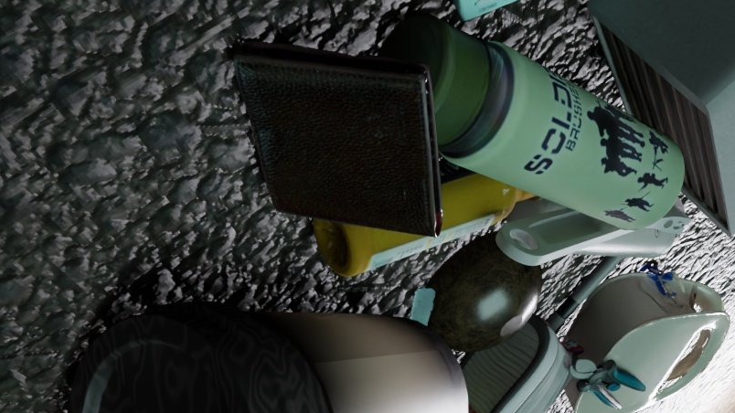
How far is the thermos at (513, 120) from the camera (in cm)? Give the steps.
Edge pixels: (380, 51), (677, 199)
Actual span across the view ≈ 21.2 cm
Apparent span = √((677 − 380)² + (199 − 51)²) = 332 px
Focal length ≈ 840 px
Distance = focal length × actual span / apparent span = 840 × 21.2 / 332 = 53.6 cm
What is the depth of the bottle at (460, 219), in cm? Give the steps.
Edge pixels: (325, 264), (510, 185)
Actual span across the view ≈ 13.7 cm
Apparent span = √((510 − 325)² + (264 − 185)²) = 201 px
Distance = focal length × actual span / apparent span = 840 × 13.7 / 201 = 57.3 cm
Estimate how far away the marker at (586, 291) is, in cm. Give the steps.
Edge pixels: (615, 256), (550, 327)
Actual span across the view ≈ 10.1 cm
Apparent span = √((615 − 550)² + (327 − 256)²) = 96 px
Distance = focal length × actual span / apparent span = 840 × 10.1 / 96 = 88.4 cm
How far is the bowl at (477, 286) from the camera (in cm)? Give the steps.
Edge pixels: (536, 265), (455, 350)
Actual span across the view ≈ 10.1 cm
Apparent span = √((536 − 455)² + (350 − 265)²) = 117 px
Distance = focal length × actual span / apparent span = 840 × 10.1 / 117 = 72.5 cm
